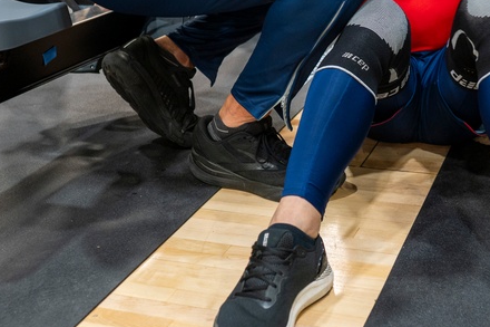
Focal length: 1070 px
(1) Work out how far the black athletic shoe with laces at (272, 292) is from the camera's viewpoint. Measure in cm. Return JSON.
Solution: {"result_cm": 156.9}
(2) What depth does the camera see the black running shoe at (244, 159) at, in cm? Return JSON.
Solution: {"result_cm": 205.0}
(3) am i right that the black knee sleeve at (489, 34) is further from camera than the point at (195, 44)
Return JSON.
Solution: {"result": false}
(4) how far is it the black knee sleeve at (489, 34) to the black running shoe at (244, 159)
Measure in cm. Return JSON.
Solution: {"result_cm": 56.5}
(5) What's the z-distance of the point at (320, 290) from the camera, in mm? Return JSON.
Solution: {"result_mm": 1654}
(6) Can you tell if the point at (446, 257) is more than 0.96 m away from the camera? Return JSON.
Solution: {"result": true}
